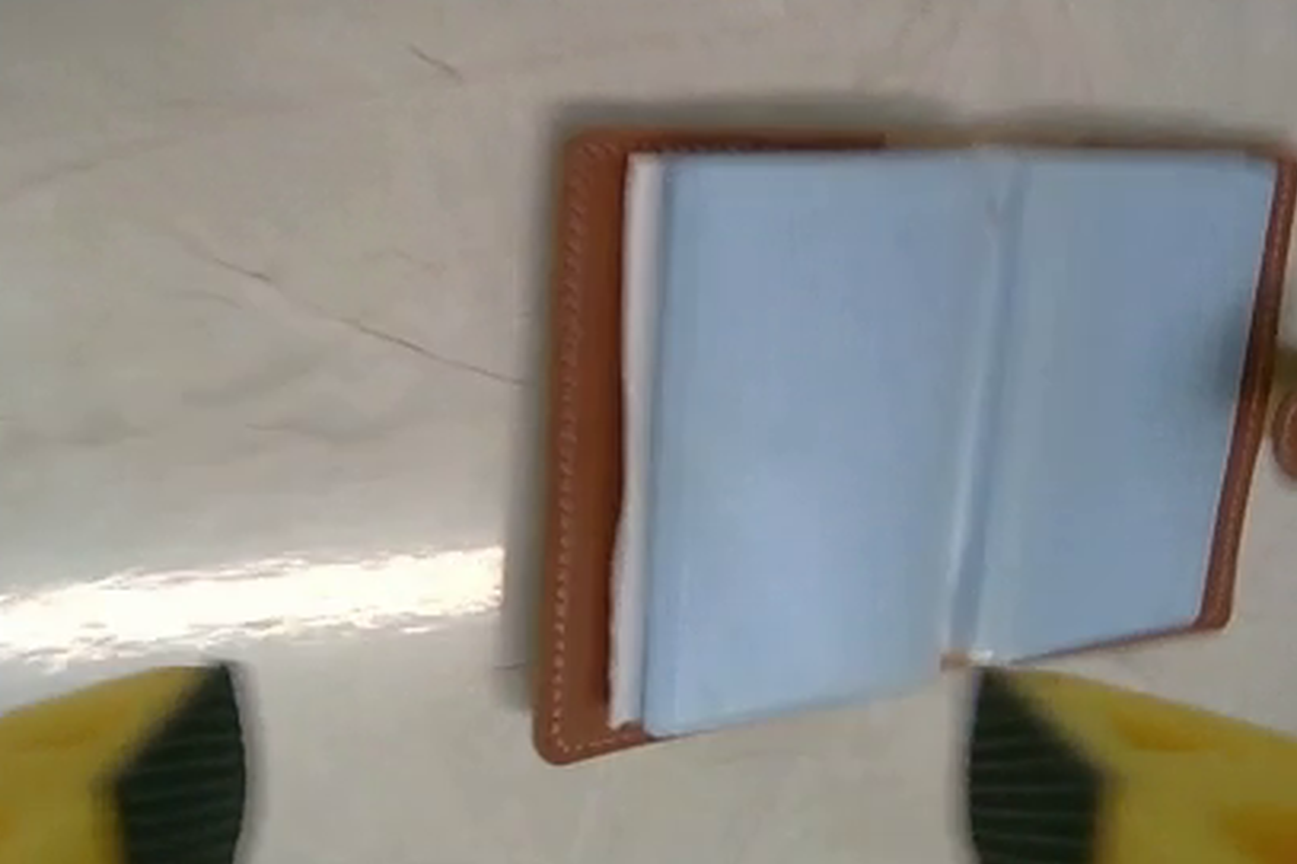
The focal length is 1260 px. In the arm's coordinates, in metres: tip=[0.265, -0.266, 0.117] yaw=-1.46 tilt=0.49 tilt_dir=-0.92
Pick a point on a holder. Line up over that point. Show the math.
Holder: at (919, 419)
Going straight down, the gripper lands at: (310, 370)
Gap right in the image: about 0.101 m
Gap up in the image: about -0.019 m
Image right, in the arm's axes = (cos(yaw), sin(yaw)) = (cos(-1.46), sin(-1.46)) = (0.111, -0.994)
Image up, in the arm's axes = (-sin(yaw), cos(yaw)) = (0.994, 0.111)
Move = gap right * image right + gap up * image up = 0.101 * (0.111, -0.994) + (-0.019) * (0.994, 0.111) = (-0.008, -0.103) m
Target = tip + move = (0.265, -0.266) + (-0.008, -0.103) = (0.257, -0.369) m
Distance to move = sqrt((-0.008)^2 + (-0.103)^2) = 0.103 m
Lined up to begin with (within 0.02 m)? 0.103 >= 0.02, so no
